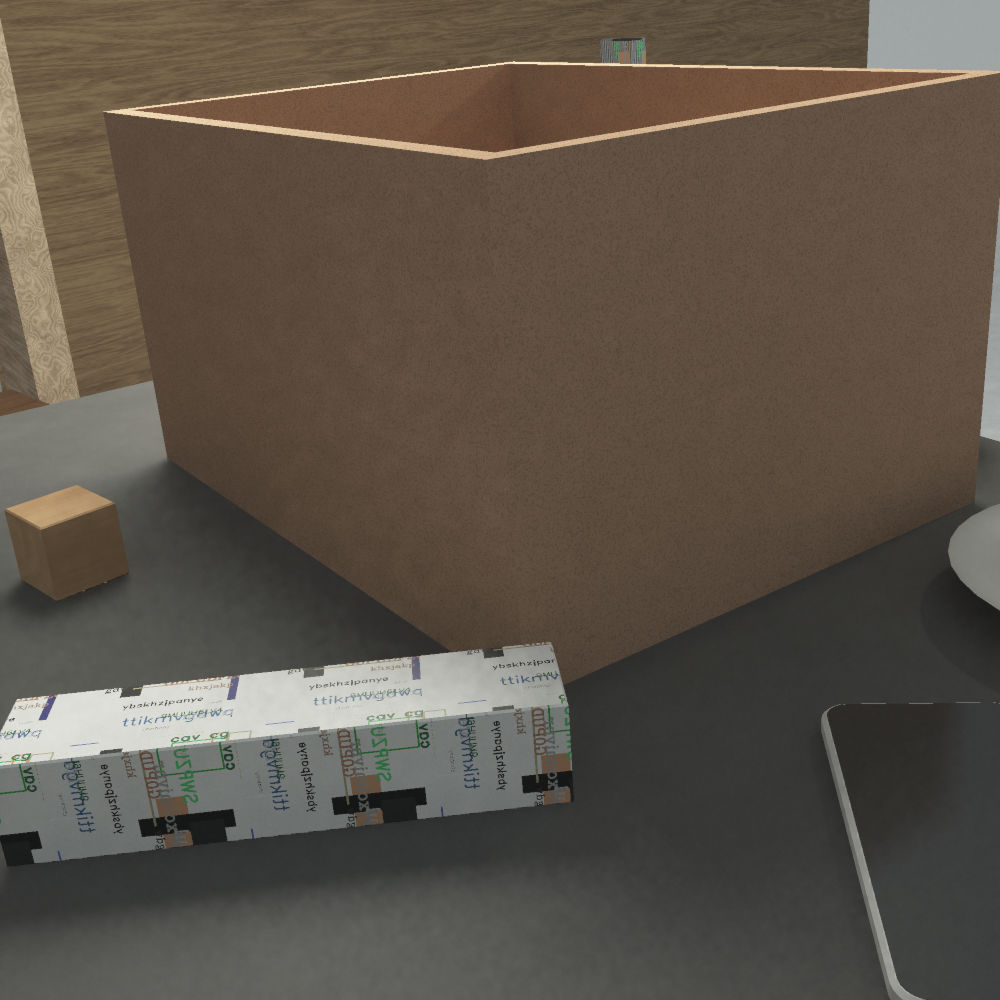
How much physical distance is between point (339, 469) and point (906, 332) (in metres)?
0.28

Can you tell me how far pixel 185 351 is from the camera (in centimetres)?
74.3

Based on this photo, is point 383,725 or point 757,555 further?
point 757,555

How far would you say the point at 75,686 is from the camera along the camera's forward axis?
22.06 inches

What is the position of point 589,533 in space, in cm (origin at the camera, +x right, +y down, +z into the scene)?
(3.7, 1.4, 51.6)

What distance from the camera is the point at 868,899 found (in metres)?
0.39

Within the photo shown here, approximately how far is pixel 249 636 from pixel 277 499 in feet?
0.38

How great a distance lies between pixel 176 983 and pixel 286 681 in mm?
117

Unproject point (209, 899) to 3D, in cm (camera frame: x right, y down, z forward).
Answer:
(-9.8, 13.4, 42.2)

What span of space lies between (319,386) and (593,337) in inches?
6.61

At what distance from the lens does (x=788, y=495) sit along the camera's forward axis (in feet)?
1.91

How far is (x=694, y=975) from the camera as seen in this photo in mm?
375

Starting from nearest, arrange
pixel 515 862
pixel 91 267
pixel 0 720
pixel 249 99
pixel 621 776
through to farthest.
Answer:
pixel 515 862 → pixel 621 776 → pixel 0 720 → pixel 249 99 → pixel 91 267

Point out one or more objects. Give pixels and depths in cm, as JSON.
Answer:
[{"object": "box", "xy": [283, 753], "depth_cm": 43.7}]

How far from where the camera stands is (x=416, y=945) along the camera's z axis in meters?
0.40

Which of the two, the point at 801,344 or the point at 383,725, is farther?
the point at 801,344

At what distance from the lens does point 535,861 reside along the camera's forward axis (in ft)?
1.41

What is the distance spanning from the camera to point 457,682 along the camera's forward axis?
0.46m
